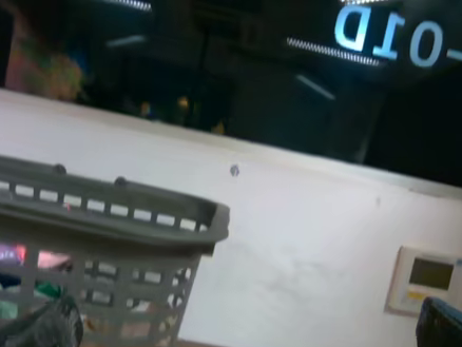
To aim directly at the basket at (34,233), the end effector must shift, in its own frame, down.
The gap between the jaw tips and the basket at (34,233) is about 0.223 m.
